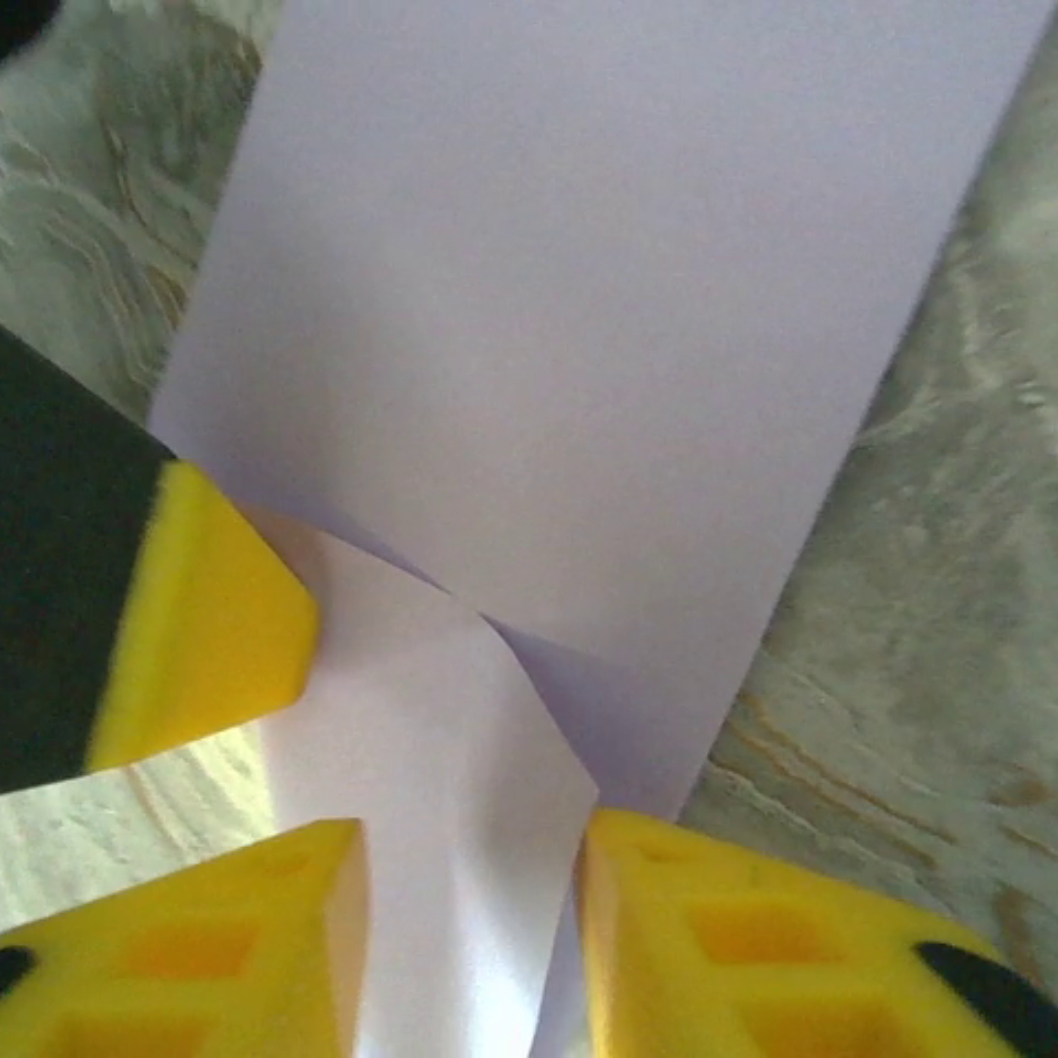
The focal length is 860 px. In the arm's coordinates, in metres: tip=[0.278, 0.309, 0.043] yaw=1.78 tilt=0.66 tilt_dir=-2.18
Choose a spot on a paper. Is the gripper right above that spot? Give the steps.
Paper: at (563, 276)
Where the gripper would land: (552, 801)
Offset right in the picture ~ 0.003 m
Offset up in the picture ~ 0.069 m
Picture right, in the arm's axes = (cos(yaw), sin(yaw)) = (cos(1.78), sin(1.78)) = (-0.208, 0.978)
Picture up, in the arm's axes = (-sin(yaw), cos(yaw)) = (-0.978, -0.208)
Move = offset right * picture right + offset up * picture up = 0.003 * (-0.208, 0.978) + 0.069 * (-0.978, -0.208) = (-0.068, -0.011) m
New position = tip + move = (0.278, 0.309) + (-0.068, -0.011) = (0.210, 0.298) m
Length of the move = sqrt((-0.068)**2 + (-0.011)**2) = 0.069 m
Lined up (within 0.02 m)? 0.069 >= 0.02, so no
